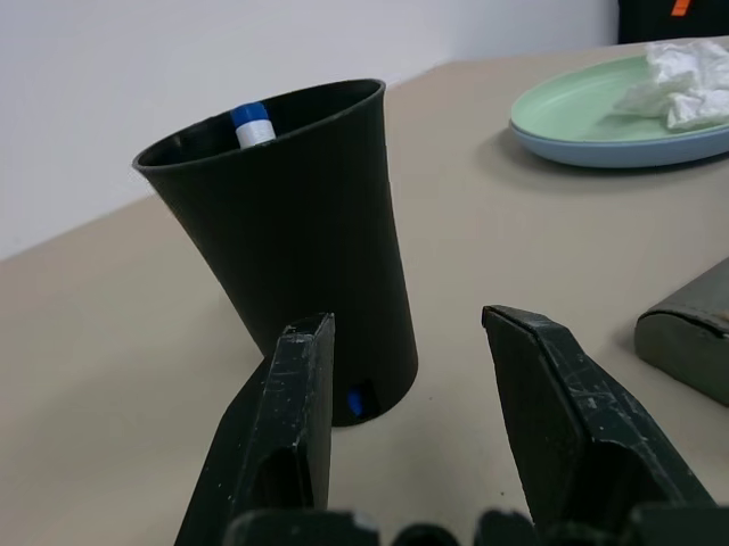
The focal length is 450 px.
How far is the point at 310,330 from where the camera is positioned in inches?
3.36

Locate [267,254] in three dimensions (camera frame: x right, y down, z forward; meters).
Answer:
(-0.028, -0.006, 0.131)

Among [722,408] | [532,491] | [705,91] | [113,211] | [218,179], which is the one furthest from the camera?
[113,211]

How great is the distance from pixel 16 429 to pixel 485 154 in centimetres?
36.2

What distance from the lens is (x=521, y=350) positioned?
3.25 inches

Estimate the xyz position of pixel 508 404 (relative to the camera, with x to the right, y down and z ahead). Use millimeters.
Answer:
(29, 26, 91)

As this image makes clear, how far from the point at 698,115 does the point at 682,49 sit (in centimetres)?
5.9

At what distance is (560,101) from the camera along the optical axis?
39.9 centimetres

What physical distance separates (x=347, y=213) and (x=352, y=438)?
0.269 ft

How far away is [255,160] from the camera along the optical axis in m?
0.114

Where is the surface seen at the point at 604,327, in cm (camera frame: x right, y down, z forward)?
(9.7, 2.1, 18.1)

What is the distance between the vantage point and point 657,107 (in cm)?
31.9

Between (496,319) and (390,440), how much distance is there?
0.078 metres

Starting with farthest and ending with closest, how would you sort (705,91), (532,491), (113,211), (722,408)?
1. (113,211)
2. (705,91)
3. (722,408)
4. (532,491)

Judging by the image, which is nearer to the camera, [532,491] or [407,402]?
[532,491]

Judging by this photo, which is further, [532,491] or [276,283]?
[276,283]

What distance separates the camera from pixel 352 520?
2.14 inches

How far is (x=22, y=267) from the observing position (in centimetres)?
42.5

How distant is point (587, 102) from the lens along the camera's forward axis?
0.383 m

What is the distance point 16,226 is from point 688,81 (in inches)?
23.65

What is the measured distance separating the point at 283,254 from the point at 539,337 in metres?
0.078

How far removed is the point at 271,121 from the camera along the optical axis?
0.171m
